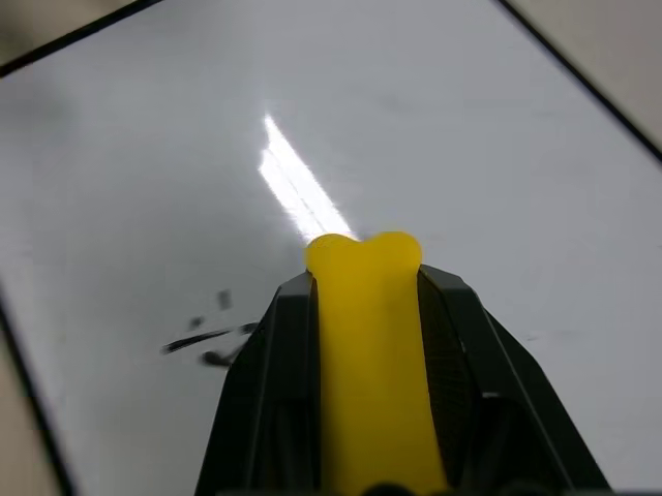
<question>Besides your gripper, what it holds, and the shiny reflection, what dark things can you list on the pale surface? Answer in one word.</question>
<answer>Marks</answer>
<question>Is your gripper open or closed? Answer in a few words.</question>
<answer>Closed around something yellow</answer>
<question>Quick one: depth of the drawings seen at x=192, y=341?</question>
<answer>about 13.3 centimetres</answer>
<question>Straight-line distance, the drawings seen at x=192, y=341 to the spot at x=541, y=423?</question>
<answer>about 10.5 centimetres</answer>
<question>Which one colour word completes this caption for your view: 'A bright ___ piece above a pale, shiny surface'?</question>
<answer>Yellow</answer>
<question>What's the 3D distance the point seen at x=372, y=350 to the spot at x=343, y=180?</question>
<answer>about 7.6 centimetres</answer>
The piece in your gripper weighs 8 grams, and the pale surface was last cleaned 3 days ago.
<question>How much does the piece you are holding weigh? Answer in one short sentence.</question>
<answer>It weighs 8 grams.</answer>
